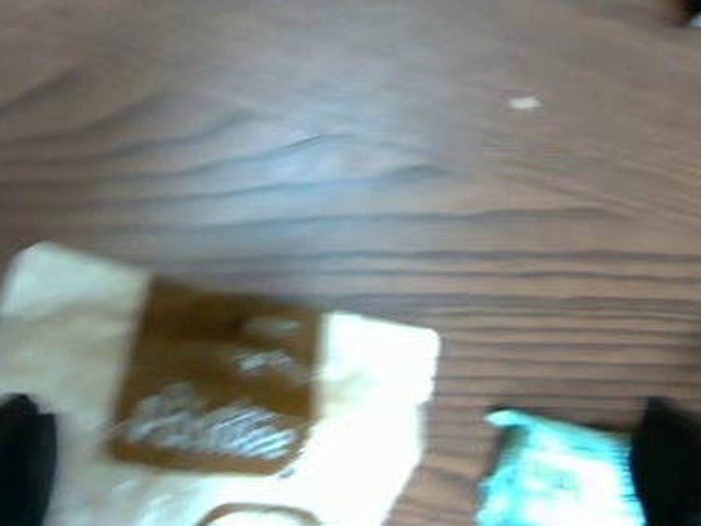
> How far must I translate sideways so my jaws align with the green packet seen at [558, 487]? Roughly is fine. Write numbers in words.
one hundred three millimetres to the right
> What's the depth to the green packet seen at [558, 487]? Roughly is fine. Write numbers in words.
two hundred sixty-three millimetres
